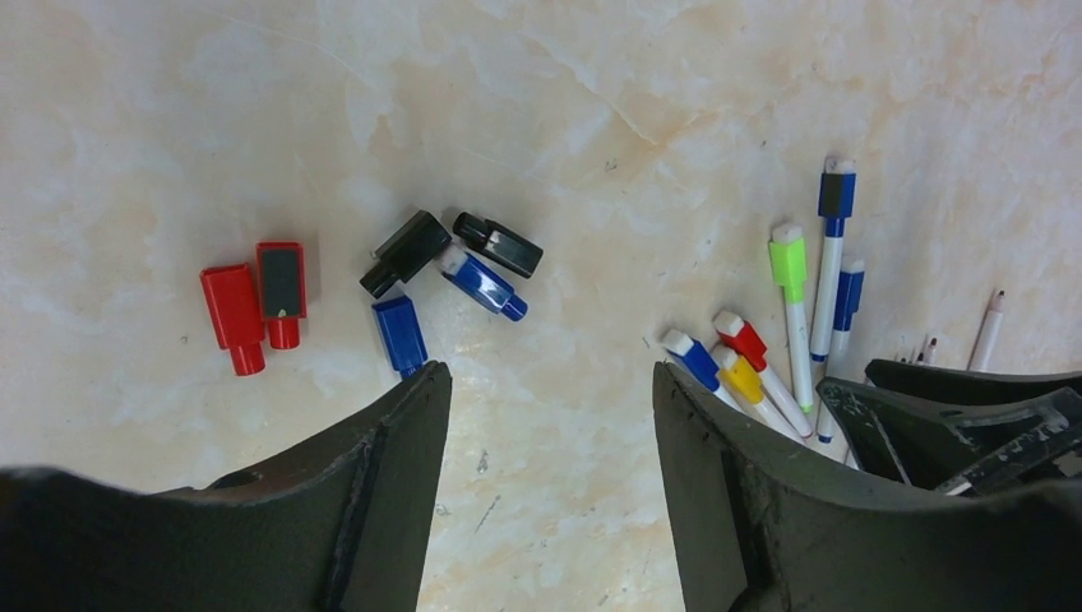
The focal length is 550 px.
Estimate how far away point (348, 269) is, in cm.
18.8
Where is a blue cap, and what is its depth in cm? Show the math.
Location: (850, 277)
Edge pixels: (841, 331), (854, 259)
Size in the image = √((854 − 841)² + (331 − 259)²) = 73 px
Physical size ≈ 4.0 cm
Depth = focal length × physical size / size in the image = 550 × 4.0 / 73 = 30.1 cm
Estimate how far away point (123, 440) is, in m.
0.169
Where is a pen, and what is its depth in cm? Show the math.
Location: (840, 168)
Edge pixels: (820, 361), (840, 160)
Size in the image = √((840 − 820)² + (361 − 160)²) = 202 px
Physical size ≈ 11.0 cm
Depth = focal length × physical size / size in the image = 550 × 11.0 / 202 = 30.0 cm
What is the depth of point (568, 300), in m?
0.232
